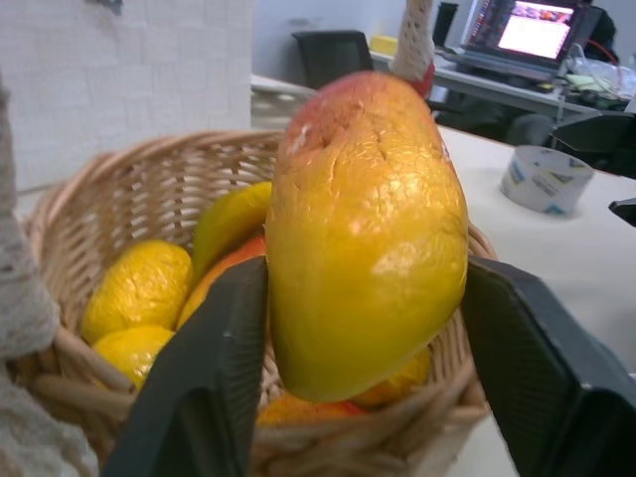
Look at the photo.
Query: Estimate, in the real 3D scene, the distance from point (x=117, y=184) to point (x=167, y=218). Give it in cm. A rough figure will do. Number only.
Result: 4
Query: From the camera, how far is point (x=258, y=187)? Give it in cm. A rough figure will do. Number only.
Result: 23
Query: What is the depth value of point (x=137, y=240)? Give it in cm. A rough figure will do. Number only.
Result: 22
